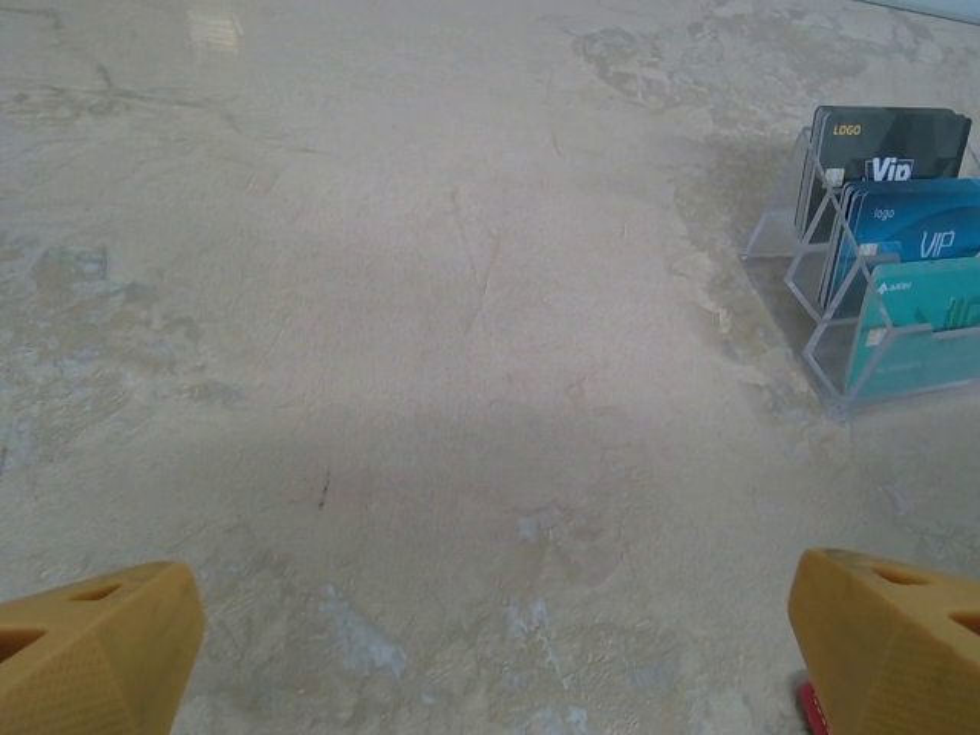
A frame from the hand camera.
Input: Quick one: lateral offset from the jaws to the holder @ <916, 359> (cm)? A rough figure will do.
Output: Estimate: 19 centimetres right.
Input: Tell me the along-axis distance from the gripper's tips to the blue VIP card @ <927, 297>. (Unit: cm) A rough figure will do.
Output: Estimated 18 centimetres.
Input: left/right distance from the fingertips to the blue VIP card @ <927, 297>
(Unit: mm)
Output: 192 millimetres right, approximately.
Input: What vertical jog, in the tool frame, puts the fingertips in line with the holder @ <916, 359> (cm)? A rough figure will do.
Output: Move the gripper 4 centimetres down.
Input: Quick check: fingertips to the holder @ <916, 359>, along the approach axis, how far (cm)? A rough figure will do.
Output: Close to 17 centimetres.
